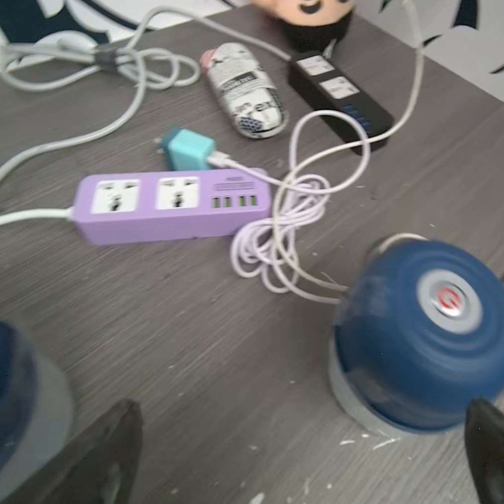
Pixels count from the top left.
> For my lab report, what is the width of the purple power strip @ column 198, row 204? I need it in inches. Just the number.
2.2
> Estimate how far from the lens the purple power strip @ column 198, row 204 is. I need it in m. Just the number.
0.279
